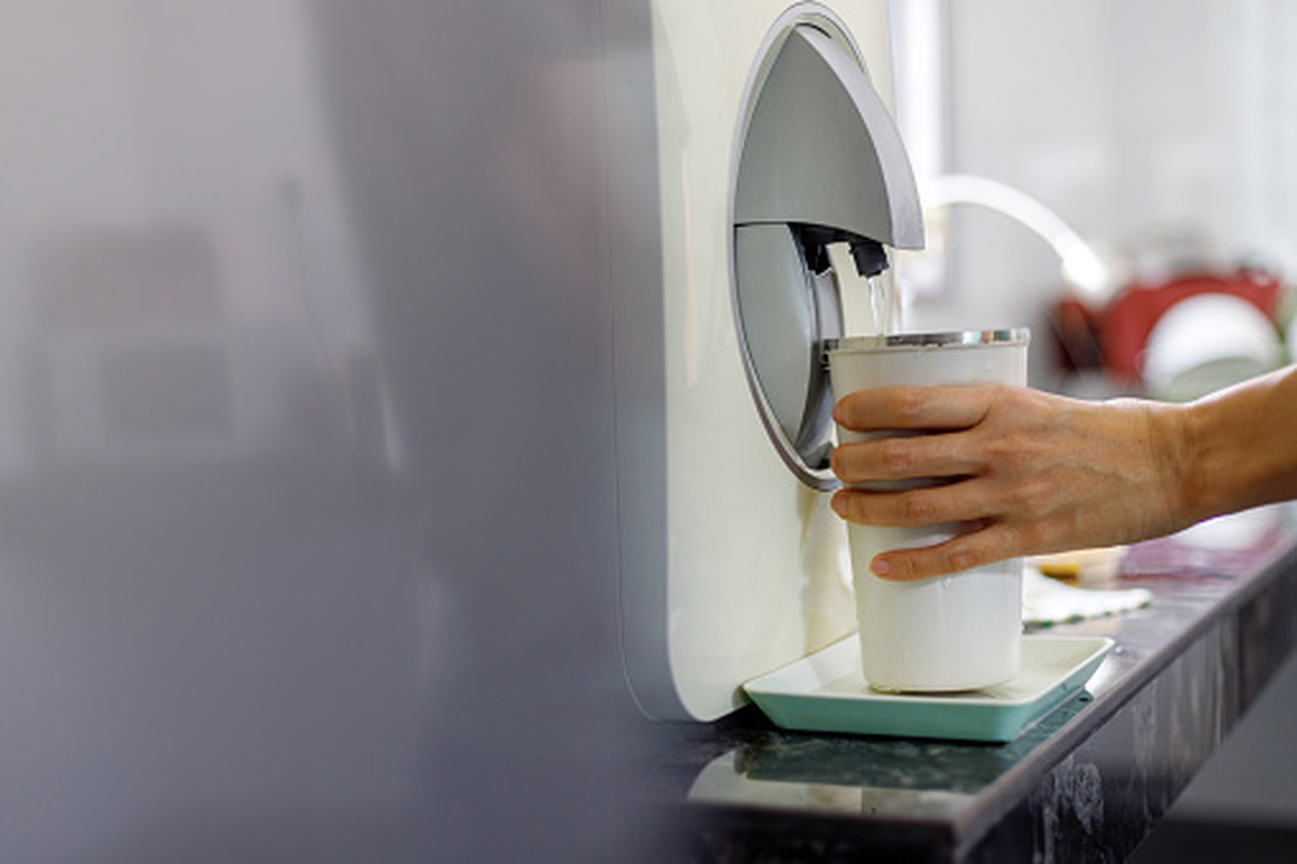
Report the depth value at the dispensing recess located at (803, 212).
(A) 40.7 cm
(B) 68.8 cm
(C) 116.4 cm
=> (C)
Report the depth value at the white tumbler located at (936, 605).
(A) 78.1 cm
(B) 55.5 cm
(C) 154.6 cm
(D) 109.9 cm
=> (D)
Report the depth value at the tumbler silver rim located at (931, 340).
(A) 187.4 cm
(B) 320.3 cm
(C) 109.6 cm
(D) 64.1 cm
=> (C)
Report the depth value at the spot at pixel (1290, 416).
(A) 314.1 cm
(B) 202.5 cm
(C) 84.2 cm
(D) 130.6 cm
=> (D)
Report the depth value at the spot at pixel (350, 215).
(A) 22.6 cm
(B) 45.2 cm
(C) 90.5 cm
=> (C)
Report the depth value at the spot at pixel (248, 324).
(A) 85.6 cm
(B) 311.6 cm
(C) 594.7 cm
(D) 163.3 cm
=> (A)
